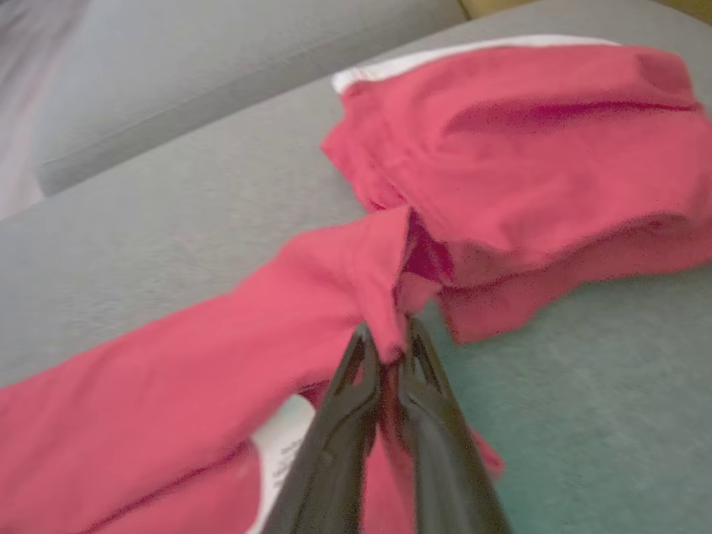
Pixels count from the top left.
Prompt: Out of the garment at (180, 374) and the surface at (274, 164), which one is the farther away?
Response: surface at (274, 164)

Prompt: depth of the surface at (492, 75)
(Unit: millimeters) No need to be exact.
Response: 198

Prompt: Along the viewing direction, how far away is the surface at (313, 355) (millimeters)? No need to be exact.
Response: 154

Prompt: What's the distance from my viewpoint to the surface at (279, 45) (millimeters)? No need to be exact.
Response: 459

